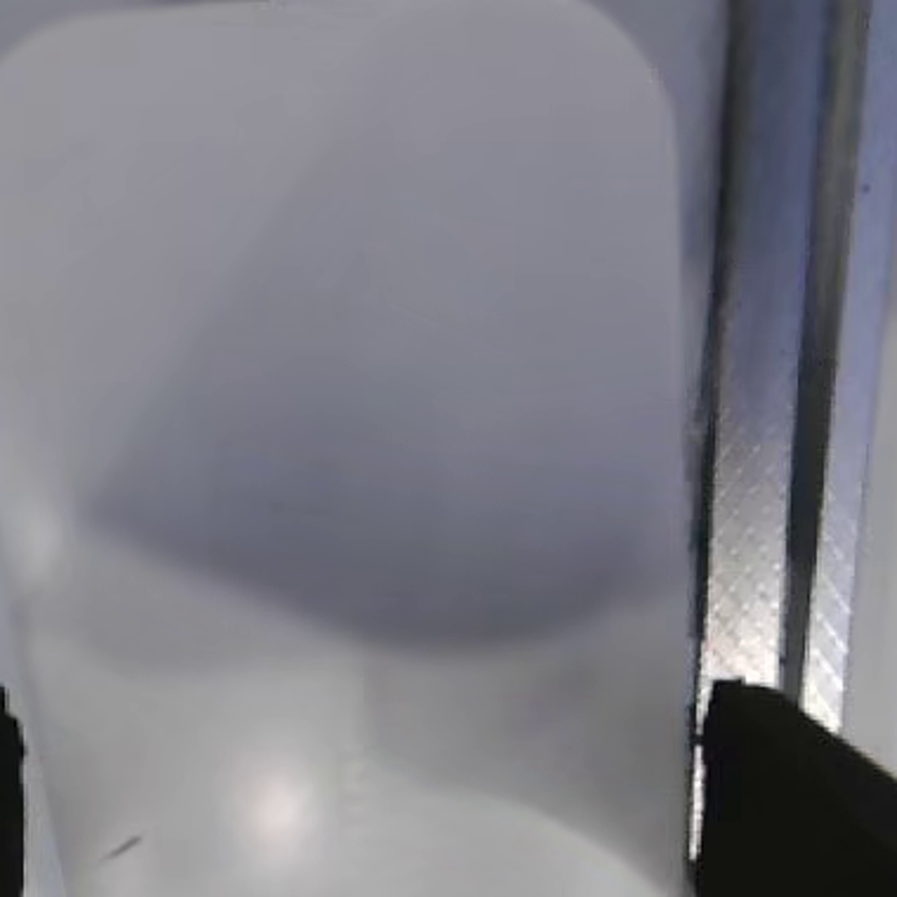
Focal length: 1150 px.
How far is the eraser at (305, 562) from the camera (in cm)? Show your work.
Real size ≈ 8.5 cm
Edge pixels: (11, 570), (688, 552)
Size in pixels = √((688 - 11)² + (570 - 552)²) = 677 px
Distance = focal length · real size / size in pixels = 1150 · 8.5 / 677 = 14.4 cm
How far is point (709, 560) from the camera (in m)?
0.145
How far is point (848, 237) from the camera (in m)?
0.132
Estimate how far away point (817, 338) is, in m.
0.136
